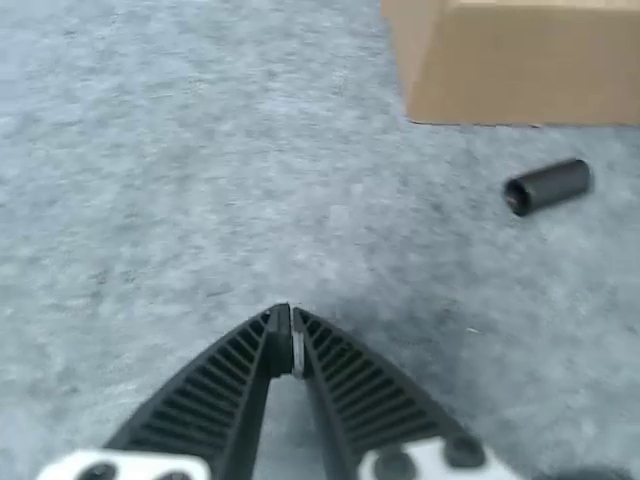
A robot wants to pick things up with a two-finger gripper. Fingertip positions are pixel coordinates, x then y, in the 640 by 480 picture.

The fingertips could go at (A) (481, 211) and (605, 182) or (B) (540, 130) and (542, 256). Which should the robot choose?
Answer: A

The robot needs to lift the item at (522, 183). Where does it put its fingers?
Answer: [[479, 200], [604, 186]]

